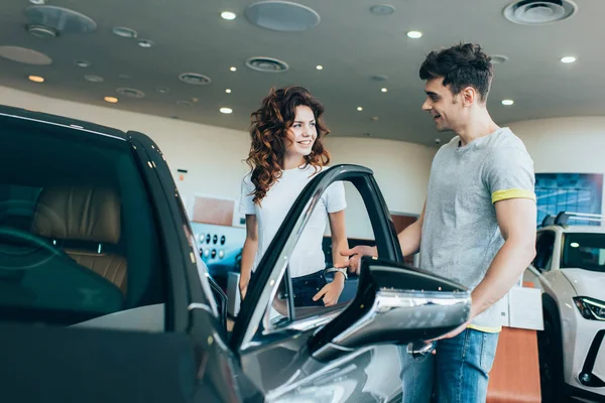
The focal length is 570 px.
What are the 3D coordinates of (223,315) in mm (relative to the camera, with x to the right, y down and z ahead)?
(-143, 206, 1023)

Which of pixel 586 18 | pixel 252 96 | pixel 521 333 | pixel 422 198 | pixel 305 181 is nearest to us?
pixel 305 181

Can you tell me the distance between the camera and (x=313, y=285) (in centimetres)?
189

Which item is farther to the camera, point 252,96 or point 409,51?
point 252,96

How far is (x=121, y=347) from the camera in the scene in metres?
0.66

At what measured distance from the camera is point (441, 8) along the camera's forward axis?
6.97 metres

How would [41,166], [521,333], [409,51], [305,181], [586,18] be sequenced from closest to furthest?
[41,166]
[305,181]
[521,333]
[586,18]
[409,51]

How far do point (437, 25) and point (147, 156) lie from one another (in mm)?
7073

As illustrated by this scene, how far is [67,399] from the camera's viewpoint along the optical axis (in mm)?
555

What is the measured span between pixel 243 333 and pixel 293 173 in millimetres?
1400

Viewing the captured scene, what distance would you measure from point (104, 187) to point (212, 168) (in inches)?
590

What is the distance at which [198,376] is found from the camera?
2.14ft

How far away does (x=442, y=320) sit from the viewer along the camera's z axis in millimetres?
925

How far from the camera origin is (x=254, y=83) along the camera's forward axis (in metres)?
11.0

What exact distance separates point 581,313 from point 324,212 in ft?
8.88

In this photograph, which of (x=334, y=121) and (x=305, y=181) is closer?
(x=305, y=181)

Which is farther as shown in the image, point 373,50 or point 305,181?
point 373,50

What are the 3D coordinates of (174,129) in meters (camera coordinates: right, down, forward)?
(-3.47, -1.96, 15.44)

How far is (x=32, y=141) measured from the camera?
1.17 meters

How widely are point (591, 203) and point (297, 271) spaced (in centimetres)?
1126

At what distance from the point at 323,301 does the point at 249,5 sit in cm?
638

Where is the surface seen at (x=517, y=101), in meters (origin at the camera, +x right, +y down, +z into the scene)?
(4.14, -1.93, 10.91)

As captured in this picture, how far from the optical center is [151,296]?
961mm
